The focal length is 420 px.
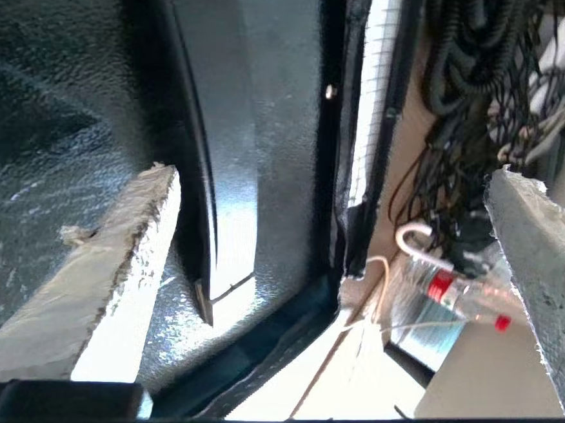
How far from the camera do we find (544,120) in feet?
2.639

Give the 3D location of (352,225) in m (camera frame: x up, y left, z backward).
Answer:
(-0.009, -0.044, -0.261)

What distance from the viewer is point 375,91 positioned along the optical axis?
21.7 centimetres

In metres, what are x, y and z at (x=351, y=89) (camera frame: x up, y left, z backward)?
(0.063, -0.036, -0.214)

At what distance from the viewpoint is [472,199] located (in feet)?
2.817

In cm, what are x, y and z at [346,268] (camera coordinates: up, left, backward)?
(-3.8, -4.3, -28.1)

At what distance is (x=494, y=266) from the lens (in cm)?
65.7

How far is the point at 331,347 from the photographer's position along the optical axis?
2.418 feet

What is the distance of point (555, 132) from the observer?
828mm

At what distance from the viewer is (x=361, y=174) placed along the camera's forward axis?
0.245m

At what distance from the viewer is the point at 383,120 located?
230mm

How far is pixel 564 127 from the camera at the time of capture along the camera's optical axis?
832 mm
